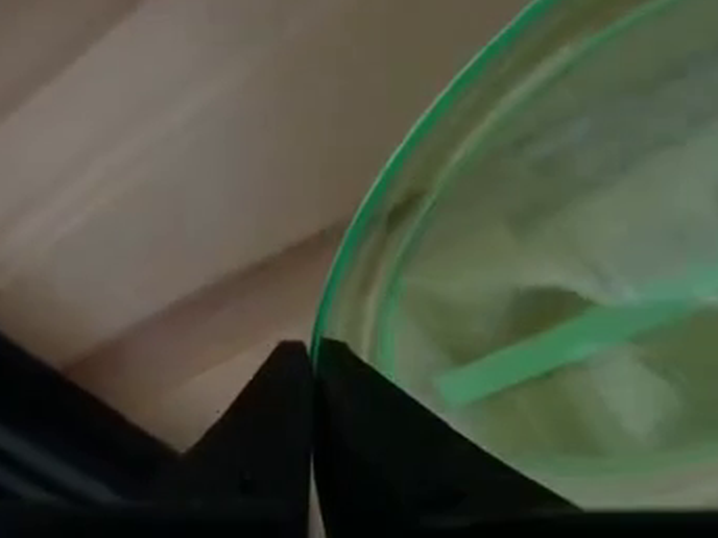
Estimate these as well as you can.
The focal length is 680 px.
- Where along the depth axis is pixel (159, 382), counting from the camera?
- about 14.9 cm
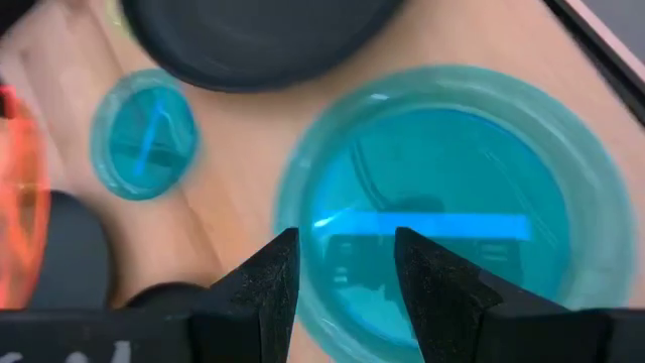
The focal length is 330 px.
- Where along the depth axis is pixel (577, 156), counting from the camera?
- about 14.6 cm
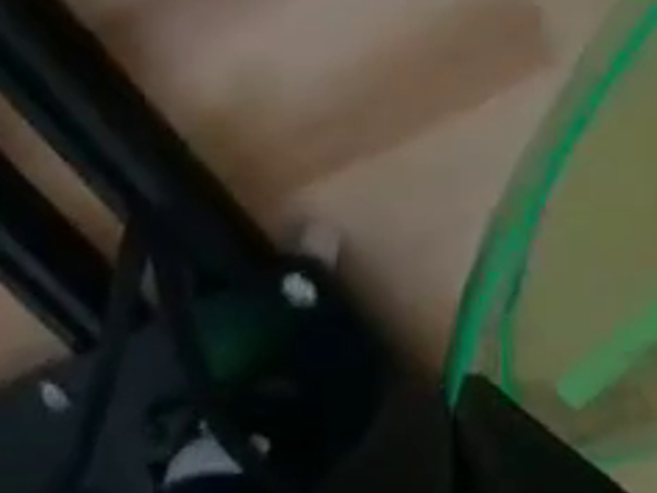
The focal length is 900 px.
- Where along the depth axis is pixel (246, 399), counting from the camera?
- about 27.1 cm
